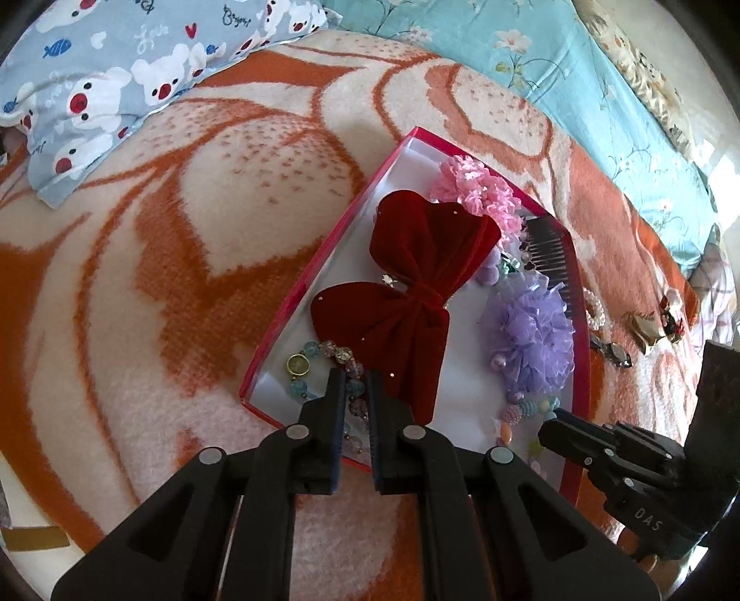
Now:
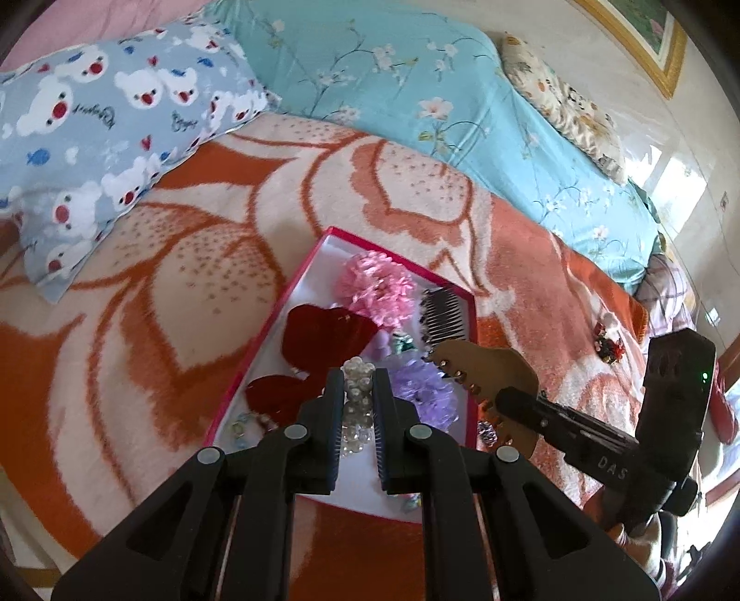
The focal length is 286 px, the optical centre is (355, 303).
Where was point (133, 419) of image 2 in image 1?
[132, 346]
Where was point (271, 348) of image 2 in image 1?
[349, 251]
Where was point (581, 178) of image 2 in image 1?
[652, 143]
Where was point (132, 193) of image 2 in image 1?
[169, 86]
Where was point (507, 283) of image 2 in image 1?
[588, 232]
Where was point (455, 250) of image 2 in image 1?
[539, 185]
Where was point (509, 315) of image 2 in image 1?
[592, 265]
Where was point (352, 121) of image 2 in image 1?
[423, 42]
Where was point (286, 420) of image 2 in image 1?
[376, 353]
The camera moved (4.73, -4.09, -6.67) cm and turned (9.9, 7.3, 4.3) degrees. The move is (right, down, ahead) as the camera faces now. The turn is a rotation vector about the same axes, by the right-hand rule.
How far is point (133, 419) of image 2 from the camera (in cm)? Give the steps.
In image 1: (132, 346)
Lens distortion: too large to triangulate
Depth by eye ≈ 15.6 cm
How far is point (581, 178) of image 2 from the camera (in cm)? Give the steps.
In image 1: (652, 143)
Lens distortion: too large to triangulate
Depth by eye ≈ 49.8 cm
